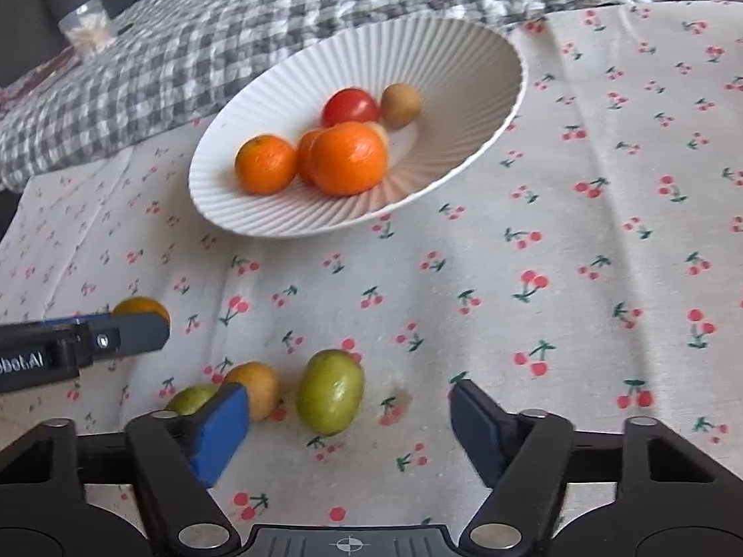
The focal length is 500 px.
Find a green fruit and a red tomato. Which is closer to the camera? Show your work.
Green fruit: at (333, 380), depth ≈ 19.4 cm
Red tomato: at (351, 106), depth ≈ 29.8 cm
Depths: 19.4 < 29.8
Answer: green fruit
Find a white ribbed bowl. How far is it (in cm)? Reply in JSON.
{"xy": [470, 76], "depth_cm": 28.5}
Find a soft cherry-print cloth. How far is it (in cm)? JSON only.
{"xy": [667, 241], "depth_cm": 19.4}
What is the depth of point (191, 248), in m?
0.316
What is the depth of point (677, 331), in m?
0.168
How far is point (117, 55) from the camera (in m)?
0.504
